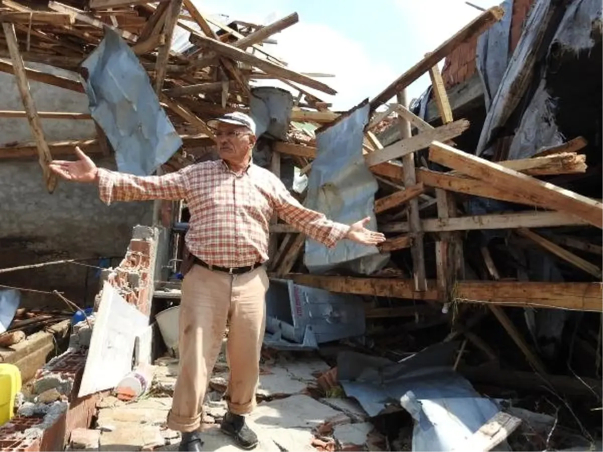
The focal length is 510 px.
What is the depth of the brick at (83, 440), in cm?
337.7
